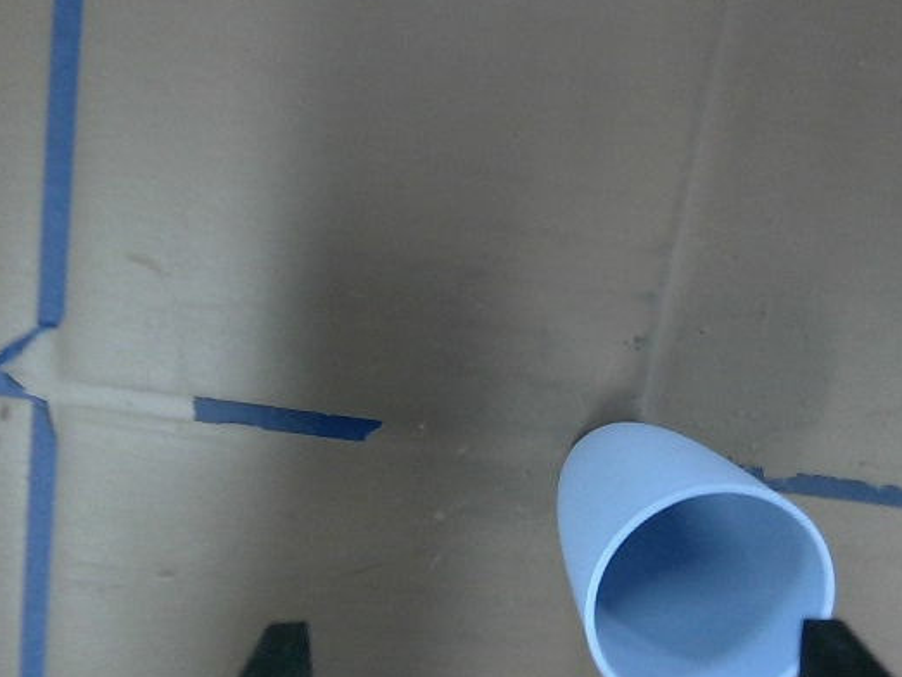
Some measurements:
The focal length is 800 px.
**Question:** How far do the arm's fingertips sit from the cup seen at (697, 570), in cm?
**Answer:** 18.0 cm

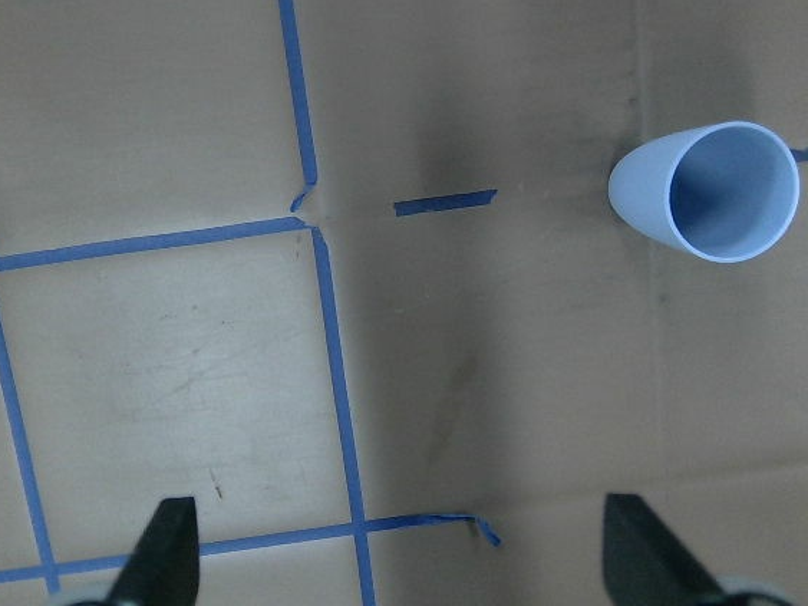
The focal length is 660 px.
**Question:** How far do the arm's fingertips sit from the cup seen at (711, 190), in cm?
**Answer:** 37.9 cm

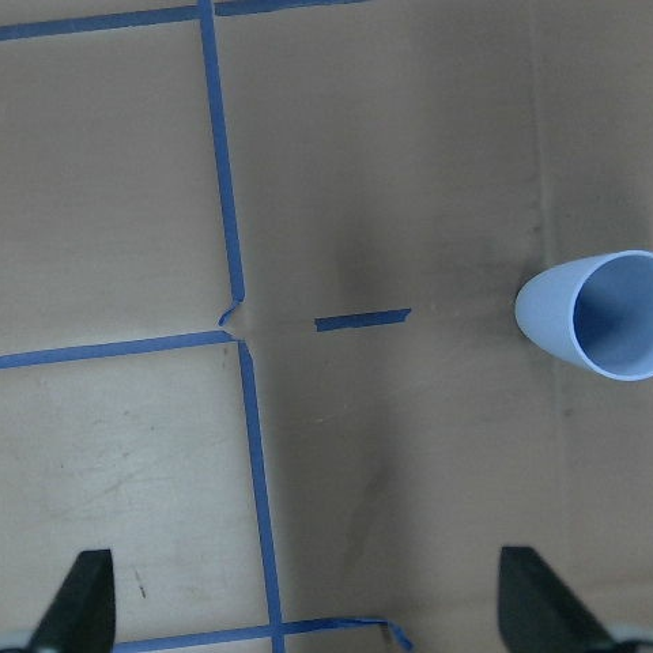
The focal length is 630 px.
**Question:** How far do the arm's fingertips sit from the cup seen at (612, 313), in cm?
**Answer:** 38.2 cm

